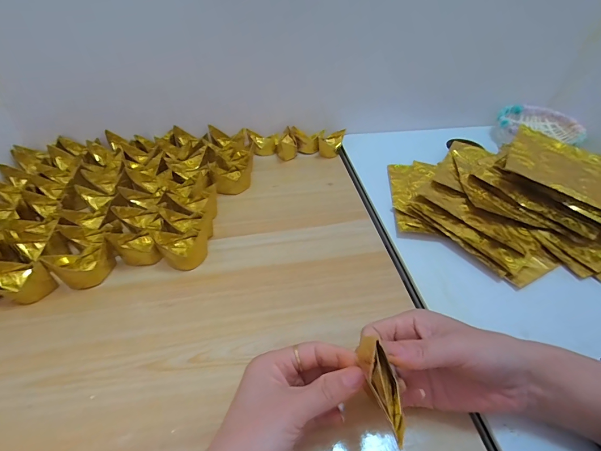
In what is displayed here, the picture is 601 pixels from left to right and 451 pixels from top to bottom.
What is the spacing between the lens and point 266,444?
0.179m

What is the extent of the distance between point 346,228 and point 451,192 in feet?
0.489

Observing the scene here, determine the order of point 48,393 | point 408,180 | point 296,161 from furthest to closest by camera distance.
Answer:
point 296,161
point 408,180
point 48,393

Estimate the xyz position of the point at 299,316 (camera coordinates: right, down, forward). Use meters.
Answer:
(-0.001, 0.089, 0.320)

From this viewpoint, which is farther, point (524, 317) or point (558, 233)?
point (558, 233)

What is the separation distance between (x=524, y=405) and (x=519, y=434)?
1.39 inches

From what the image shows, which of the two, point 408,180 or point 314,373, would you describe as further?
point 408,180

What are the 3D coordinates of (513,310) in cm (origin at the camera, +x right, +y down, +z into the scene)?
(20.8, 8.4, 32.0)

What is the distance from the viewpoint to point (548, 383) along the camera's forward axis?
218mm

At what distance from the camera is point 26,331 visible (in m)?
0.307

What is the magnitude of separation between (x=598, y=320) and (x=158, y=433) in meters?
0.405

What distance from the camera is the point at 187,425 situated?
0.818 feet

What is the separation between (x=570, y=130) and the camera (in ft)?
1.774

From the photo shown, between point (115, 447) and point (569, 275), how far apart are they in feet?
1.479

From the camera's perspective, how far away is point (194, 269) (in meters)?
0.354

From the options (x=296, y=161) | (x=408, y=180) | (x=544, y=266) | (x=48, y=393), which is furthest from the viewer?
(x=296, y=161)

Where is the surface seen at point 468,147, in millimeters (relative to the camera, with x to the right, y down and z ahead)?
(271, -126, 529)

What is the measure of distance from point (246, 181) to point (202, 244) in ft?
0.423

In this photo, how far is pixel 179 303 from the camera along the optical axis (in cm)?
32.6

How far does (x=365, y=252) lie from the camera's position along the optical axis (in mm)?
368

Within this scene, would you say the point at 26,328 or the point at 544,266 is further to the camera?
the point at 544,266

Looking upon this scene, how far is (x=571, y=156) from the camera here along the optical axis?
1.502ft

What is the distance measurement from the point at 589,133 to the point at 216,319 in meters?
0.623
